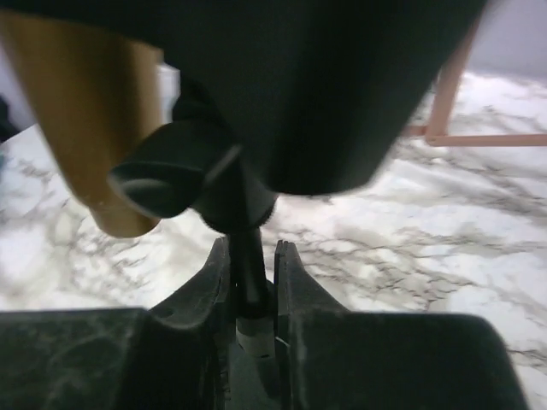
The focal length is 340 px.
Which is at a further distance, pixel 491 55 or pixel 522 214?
pixel 491 55

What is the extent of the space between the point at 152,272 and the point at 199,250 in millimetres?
51

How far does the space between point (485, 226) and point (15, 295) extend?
477mm

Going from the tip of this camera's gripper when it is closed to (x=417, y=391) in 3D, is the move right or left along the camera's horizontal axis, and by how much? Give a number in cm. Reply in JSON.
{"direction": "right", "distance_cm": 1.8}

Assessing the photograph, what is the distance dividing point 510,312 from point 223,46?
12.08 inches

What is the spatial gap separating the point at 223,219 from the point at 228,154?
0.80 inches

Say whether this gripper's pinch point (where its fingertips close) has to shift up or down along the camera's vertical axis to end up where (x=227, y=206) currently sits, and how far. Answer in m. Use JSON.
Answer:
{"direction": "up", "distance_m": 0.020}

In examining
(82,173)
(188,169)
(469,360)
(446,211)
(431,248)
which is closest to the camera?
(469,360)

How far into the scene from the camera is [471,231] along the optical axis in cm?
31.5

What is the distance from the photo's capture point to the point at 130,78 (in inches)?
2.73

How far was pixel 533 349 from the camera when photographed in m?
0.241

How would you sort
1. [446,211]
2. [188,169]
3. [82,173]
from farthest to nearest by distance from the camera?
[446,211], [82,173], [188,169]

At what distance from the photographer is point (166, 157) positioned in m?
0.062

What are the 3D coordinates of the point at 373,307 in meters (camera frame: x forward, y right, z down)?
(0.281, 0.082, 0.084)

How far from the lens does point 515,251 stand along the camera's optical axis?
0.968ft

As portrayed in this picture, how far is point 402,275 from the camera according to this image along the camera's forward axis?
296mm

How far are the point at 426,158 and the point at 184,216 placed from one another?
0.945 ft

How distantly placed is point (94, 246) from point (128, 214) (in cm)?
31.7

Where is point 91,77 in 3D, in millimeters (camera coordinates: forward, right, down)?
(65, -36, -26)

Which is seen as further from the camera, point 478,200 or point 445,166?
point 445,166

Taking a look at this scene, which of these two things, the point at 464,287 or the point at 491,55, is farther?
the point at 491,55

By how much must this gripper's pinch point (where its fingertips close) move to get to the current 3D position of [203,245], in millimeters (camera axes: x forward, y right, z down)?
(202, -70, 20)

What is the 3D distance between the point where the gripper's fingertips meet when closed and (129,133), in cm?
8.5

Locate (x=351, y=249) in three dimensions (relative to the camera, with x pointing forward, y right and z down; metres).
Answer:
(0.321, 0.072, 0.041)

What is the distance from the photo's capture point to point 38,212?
1.402ft

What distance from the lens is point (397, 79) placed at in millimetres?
50

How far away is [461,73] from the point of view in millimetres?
275
